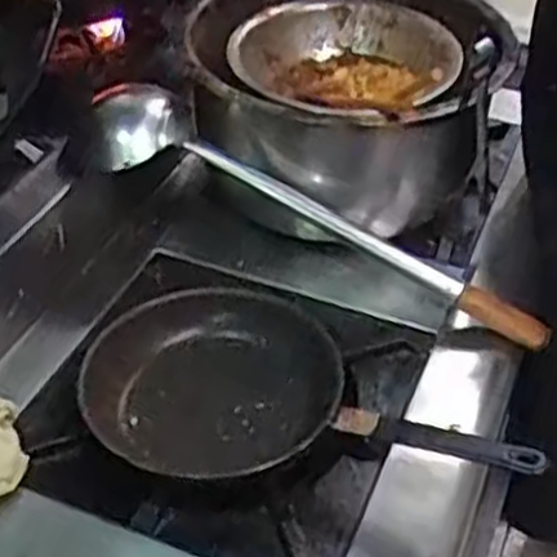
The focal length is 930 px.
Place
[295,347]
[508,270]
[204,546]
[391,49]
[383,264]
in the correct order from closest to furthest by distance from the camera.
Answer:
[204,546] < [295,347] < [383,264] < [391,49] < [508,270]

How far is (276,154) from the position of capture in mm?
903

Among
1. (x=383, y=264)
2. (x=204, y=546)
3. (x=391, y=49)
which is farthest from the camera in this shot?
(x=391, y=49)

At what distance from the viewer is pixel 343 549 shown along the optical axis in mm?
716

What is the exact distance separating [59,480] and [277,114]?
374mm

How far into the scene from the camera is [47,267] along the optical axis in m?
0.90

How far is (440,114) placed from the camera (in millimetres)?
852

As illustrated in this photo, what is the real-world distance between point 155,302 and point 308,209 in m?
0.17

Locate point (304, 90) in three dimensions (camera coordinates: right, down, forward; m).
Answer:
(0.028, -0.199, 0.983)

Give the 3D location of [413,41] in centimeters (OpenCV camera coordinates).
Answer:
(14.3, -25.1, 98.2)

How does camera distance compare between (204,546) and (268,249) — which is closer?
(204,546)

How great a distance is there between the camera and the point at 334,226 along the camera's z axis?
902mm

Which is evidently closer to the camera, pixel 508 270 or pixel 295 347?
pixel 295 347

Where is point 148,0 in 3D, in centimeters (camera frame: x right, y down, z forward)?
(-15.8, -33.9, 113.5)

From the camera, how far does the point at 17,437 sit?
2.500ft

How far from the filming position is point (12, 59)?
0.89m

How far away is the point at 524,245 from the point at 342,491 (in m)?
0.45

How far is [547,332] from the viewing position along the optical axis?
86.4 centimetres

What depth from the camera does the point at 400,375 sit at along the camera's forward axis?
83.8cm

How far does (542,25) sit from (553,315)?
0.45m

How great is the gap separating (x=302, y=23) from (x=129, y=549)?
61.0 cm

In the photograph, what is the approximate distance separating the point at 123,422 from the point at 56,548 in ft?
0.42

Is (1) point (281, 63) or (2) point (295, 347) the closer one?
(2) point (295, 347)
